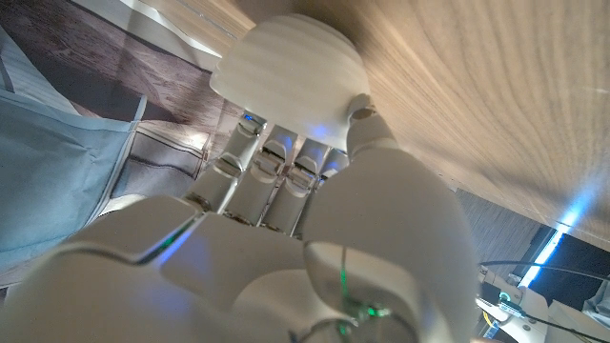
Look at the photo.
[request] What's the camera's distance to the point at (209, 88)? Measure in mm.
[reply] 544 millimeters.
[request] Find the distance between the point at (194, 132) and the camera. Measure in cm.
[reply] 54.5 centimeters.
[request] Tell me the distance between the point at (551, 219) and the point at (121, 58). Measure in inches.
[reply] 38.6 inches.
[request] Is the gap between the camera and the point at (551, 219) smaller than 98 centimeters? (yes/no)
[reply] Yes.
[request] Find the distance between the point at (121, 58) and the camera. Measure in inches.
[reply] 15.2 inches.
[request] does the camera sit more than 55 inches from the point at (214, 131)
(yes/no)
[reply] No.
